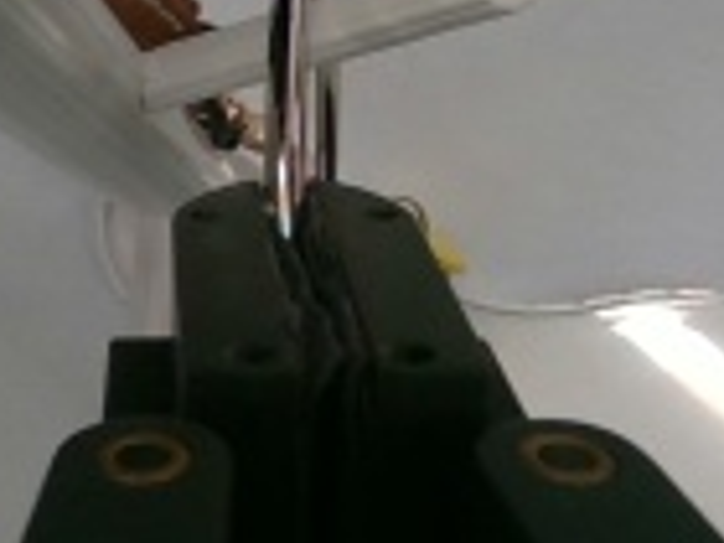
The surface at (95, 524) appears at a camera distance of 3 inches.
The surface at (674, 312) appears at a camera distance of 10 inches.
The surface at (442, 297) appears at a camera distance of 4 inches.
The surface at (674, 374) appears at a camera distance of 10 inches.
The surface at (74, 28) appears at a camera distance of 4 inches.
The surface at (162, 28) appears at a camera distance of 6 inches.
